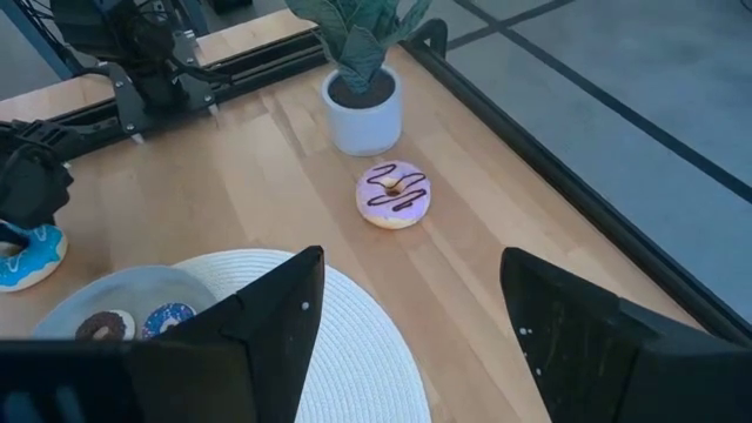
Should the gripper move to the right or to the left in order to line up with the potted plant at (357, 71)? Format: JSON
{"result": "left"}
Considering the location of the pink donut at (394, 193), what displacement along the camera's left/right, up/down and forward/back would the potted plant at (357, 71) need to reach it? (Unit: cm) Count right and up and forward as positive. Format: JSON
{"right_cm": 4.0, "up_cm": -13.3, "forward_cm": 0.5}
